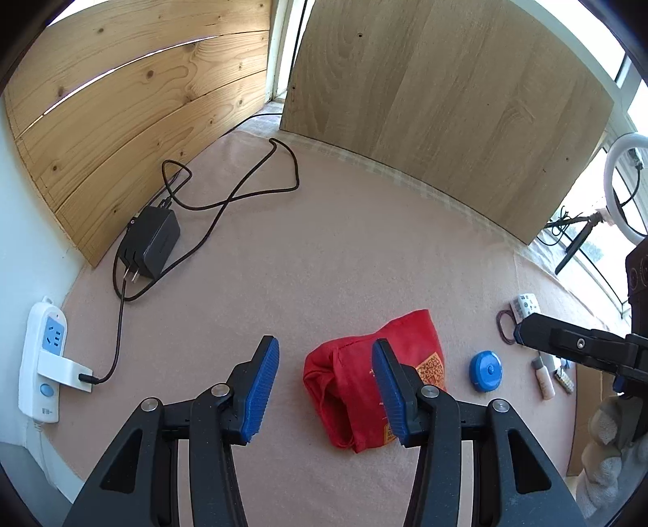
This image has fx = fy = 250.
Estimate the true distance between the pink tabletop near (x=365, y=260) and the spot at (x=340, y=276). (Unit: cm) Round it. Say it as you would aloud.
four centimetres

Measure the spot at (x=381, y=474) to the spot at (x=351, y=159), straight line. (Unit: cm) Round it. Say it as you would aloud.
forty-two centimetres

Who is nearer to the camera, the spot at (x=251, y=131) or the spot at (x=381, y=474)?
the spot at (x=381, y=474)

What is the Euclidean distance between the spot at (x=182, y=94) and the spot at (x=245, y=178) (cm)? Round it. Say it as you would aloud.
sixteen centimetres

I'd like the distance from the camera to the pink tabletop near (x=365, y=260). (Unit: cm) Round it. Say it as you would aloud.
twenty-eight centimetres

